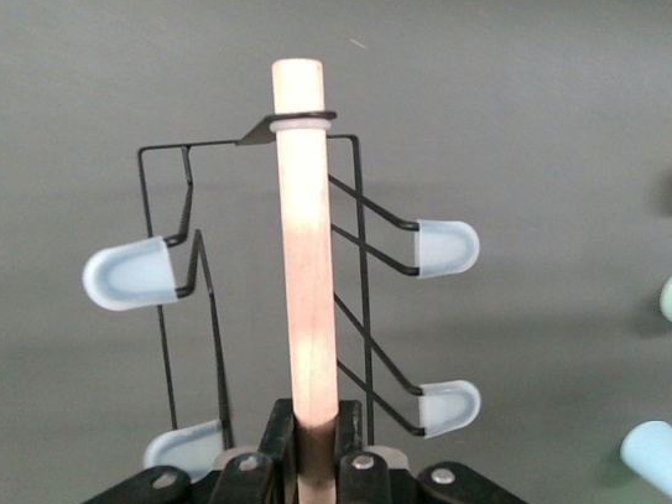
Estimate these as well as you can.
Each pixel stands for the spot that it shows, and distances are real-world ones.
est. distance the point at (594, 463) to the point at (623, 195): 349 millimetres
the holder seen at (365, 249) vs the point at (121, 503) closest: the point at (121, 503)
the point at (58, 104) distance to camera: 450 millimetres
distance camera to the point at (108, 393): 514 millimetres
range to the point at (550, 370): 566 millimetres
the point at (594, 463) camera depth: 603 millimetres
the point at (623, 195) distance from lens: 527 millimetres
